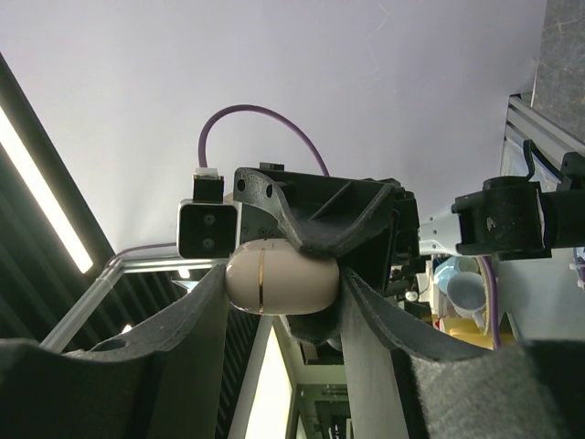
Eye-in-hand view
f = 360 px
camera to point (148, 270) distance pls
Measure in centimeters. Just the number.
Answer:
91.1
How far back from the lens is point (278, 83) in centimeters? Just the number.
Answer:
65.3
Need the camera-distance difference: point (33, 162) minus point (490, 346). Measure in centimeters. Just the number.
Answer:
119.8
How far is point (276, 199) from me, looking through this camera in centimeters? Just the number.
Answer:
18.8
